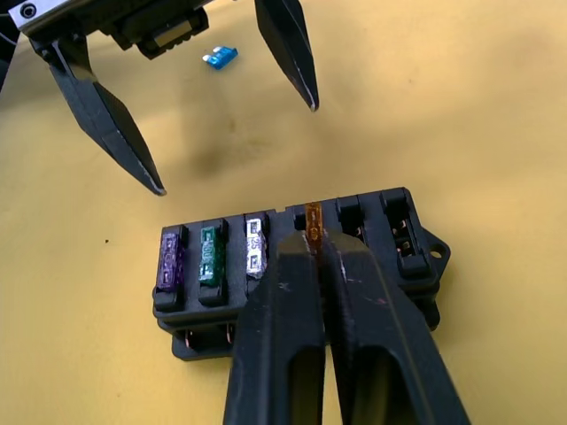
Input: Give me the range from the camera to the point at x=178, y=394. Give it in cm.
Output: 12.6 cm
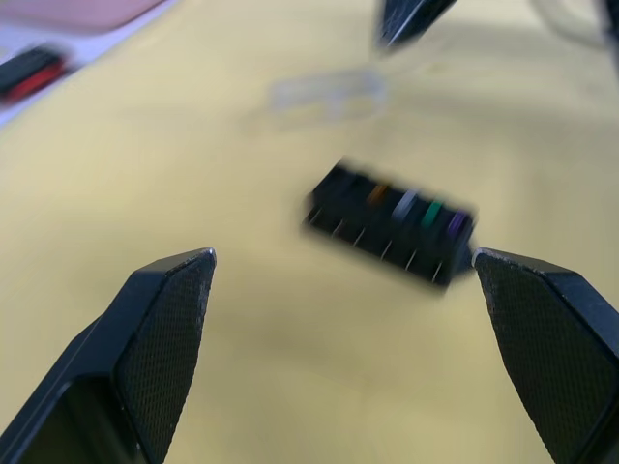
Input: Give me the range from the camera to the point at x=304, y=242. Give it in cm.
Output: 23.5 cm
